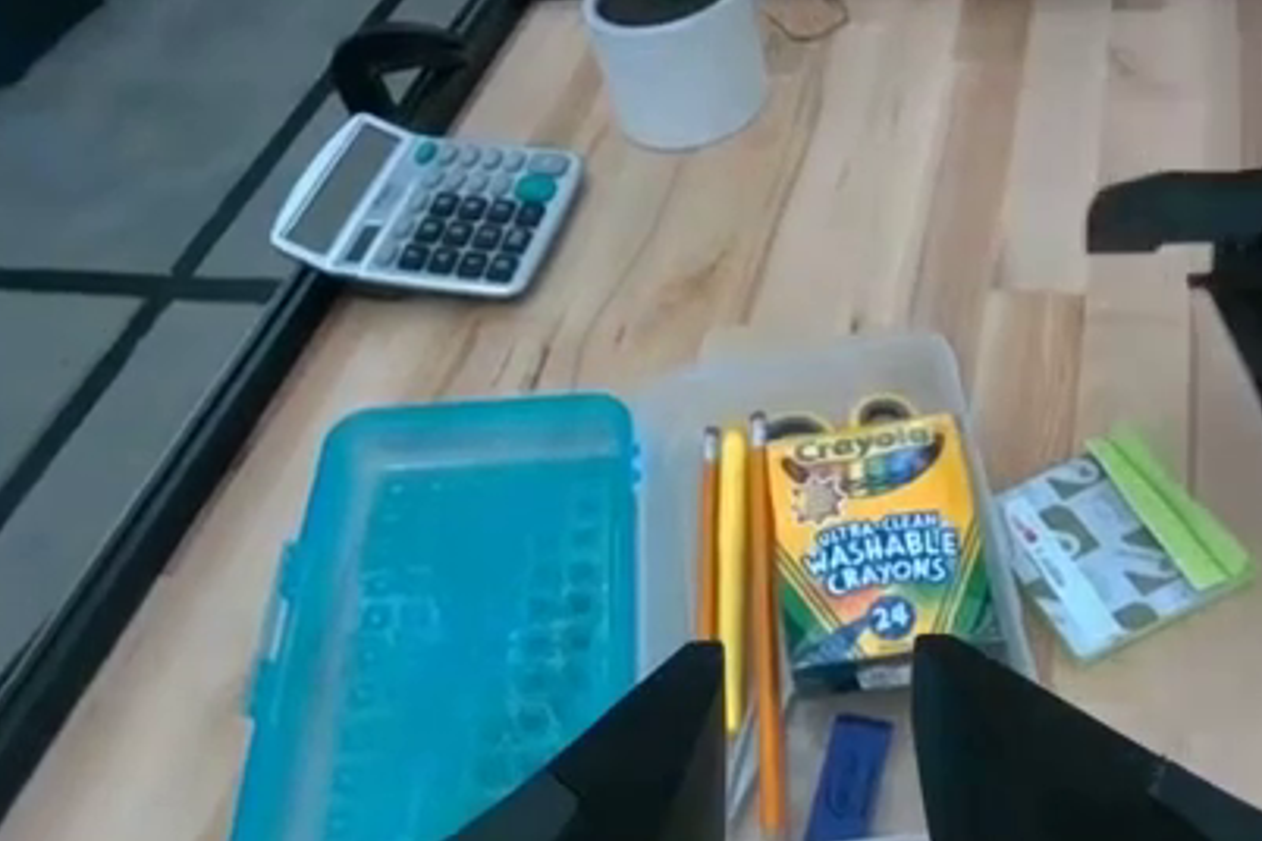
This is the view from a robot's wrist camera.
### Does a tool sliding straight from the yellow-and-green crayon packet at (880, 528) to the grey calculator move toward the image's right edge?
no

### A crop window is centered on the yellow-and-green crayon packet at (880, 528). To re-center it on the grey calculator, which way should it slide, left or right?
left

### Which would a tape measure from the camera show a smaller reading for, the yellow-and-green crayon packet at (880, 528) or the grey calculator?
the yellow-and-green crayon packet

